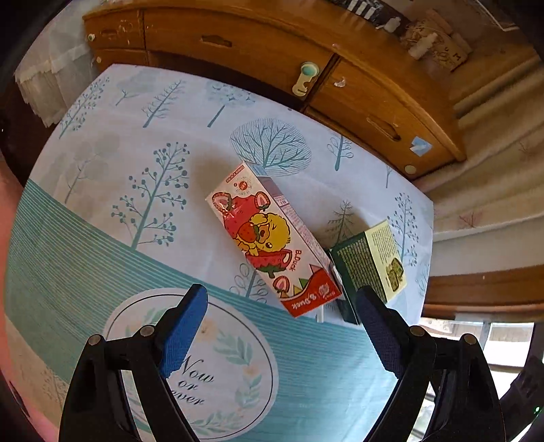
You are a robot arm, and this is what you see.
As the image shows it, is the green snack box at (370, 263) left or right of the strawberry drink carton at (270, 238)?
A: left B: right
-> B
Is the strawberry drink carton at (270, 238) too wide for fingers limited to a 20 mm opening?
A: No B: Yes
-> B
